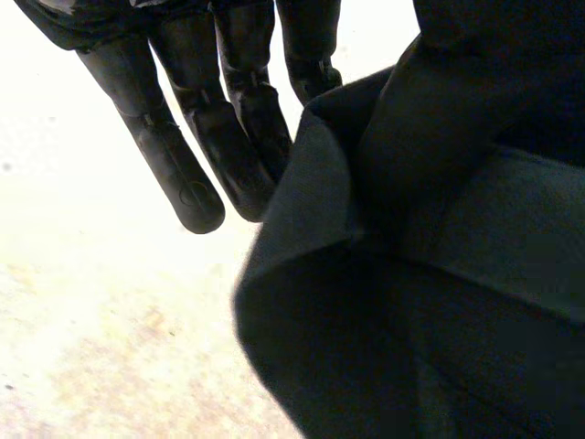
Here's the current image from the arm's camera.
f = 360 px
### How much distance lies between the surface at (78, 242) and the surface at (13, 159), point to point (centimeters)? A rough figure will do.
~18 centimeters

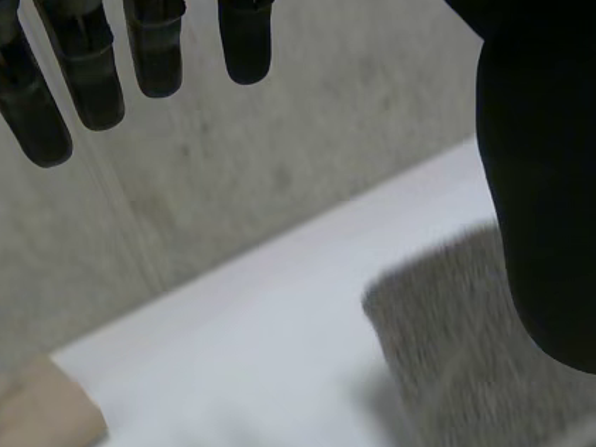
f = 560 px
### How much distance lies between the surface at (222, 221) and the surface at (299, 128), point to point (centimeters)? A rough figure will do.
~17 centimeters

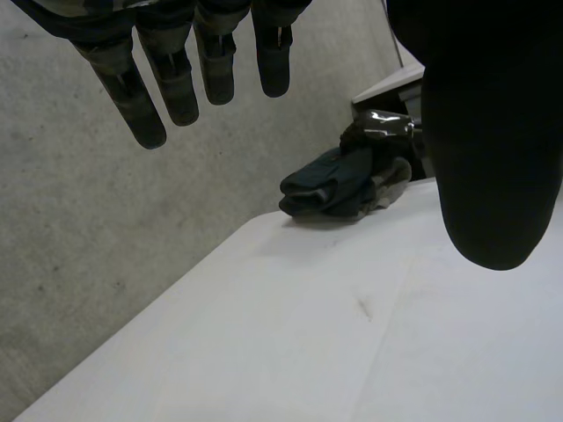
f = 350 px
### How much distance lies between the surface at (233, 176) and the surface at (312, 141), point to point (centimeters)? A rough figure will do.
~48 centimeters

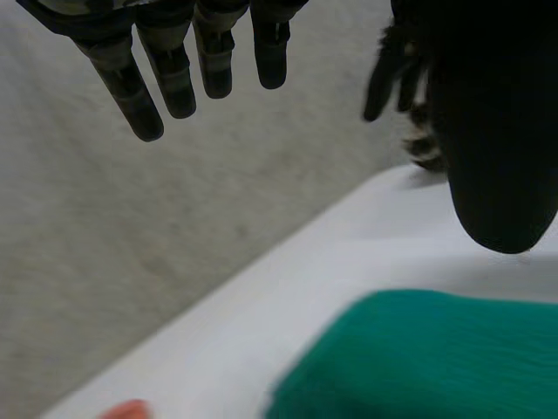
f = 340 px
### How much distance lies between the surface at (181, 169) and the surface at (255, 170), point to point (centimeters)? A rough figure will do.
~16 centimeters

